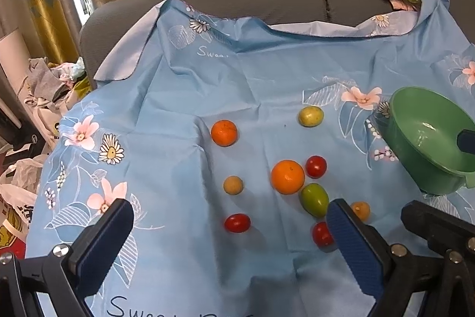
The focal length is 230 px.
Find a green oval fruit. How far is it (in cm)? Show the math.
Position in the image: (312, 197)
Edge pixels: (305, 210), (325, 190)
Span in the image = √((325 − 305)² + (210 − 190)²) = 28 px
Actual span ≈ 3.5 cm
Depth = focal length × actual span ÷ span in the image = 230 × 3.5 ÷ 28 = 28.8 cm
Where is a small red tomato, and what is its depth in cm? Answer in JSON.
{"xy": [239, 222], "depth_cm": 26.5}
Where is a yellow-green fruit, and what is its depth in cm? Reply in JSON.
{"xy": [310, 117], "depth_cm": 37.8}
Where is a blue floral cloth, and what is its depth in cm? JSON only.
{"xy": [195, 300], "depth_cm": 20.9}
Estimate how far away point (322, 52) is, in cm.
58.0
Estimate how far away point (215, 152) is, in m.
0.372
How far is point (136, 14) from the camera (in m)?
0.550
